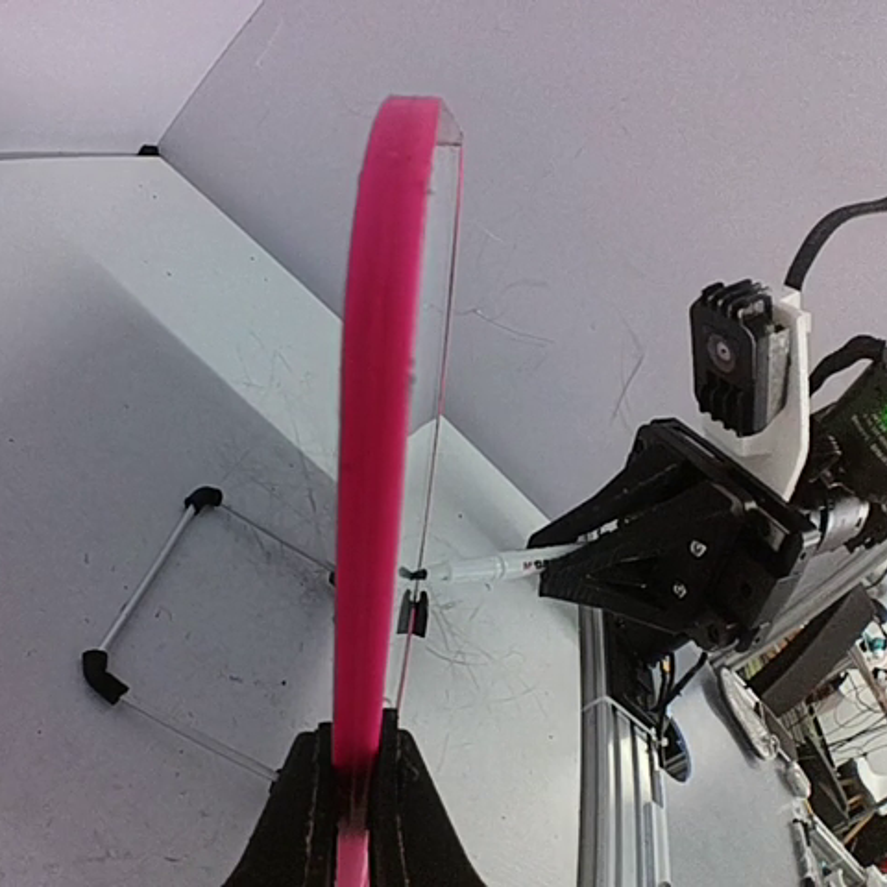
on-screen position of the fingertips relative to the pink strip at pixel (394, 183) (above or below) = below
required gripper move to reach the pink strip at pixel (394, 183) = right: 3 millimeters, up: 84 millimeters and back: 3 millimeters
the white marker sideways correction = right: 53 millimeters
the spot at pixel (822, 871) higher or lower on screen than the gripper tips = lower
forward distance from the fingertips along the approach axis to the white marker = 115 millimeters
